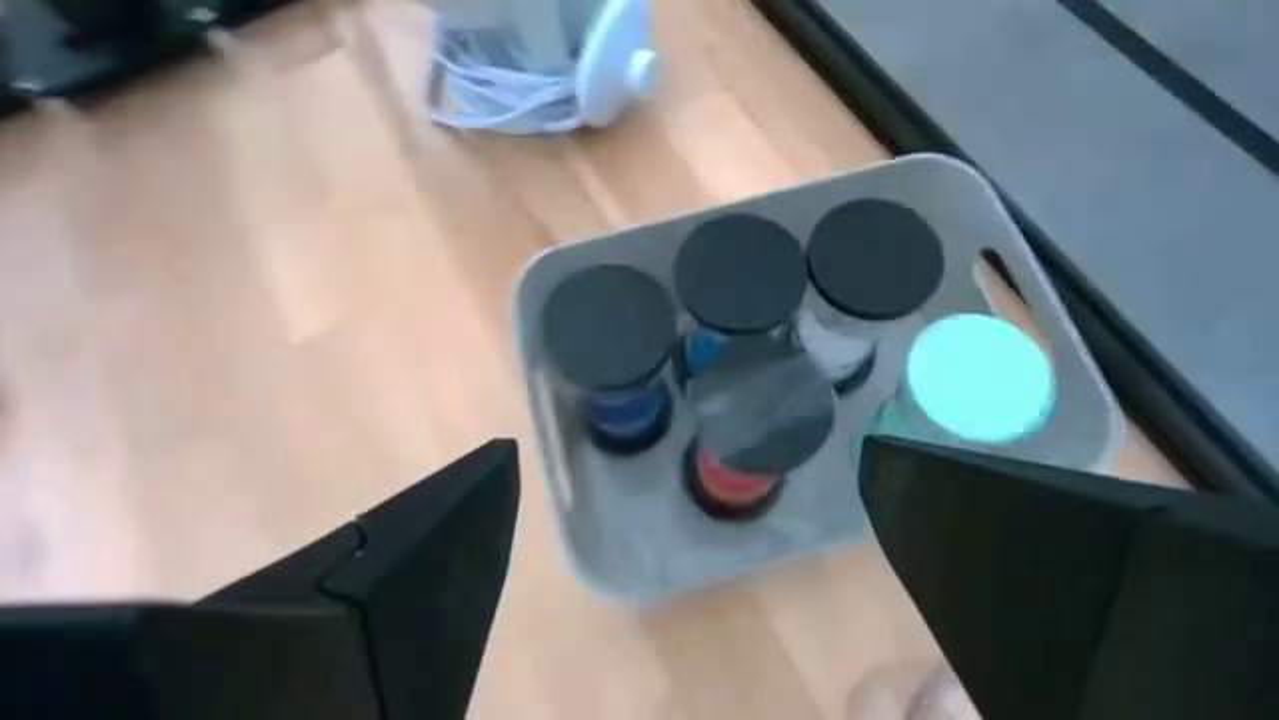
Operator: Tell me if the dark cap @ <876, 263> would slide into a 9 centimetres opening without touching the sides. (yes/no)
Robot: yes
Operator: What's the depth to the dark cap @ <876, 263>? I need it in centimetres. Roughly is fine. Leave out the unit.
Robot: 22
